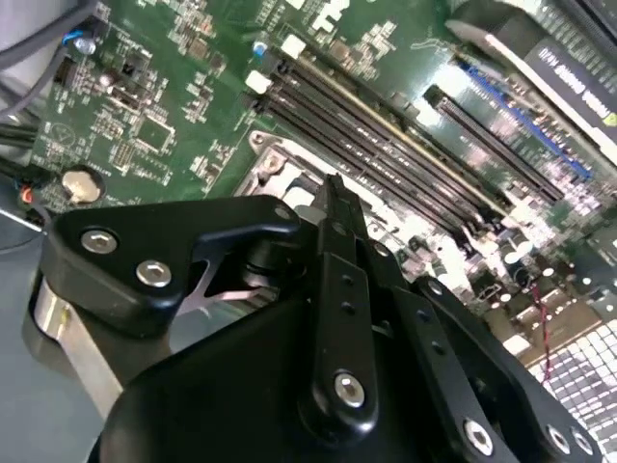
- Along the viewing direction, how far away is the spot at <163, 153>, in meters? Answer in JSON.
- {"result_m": 0.204}
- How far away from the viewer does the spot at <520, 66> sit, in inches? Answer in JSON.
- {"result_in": 4.3}
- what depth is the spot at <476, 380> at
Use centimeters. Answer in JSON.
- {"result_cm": 9.8}
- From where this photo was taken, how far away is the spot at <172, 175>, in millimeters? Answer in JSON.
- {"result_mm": 211}
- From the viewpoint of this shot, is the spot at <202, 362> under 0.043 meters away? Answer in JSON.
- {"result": false}
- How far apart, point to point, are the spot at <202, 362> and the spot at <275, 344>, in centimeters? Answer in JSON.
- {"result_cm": 1.6}
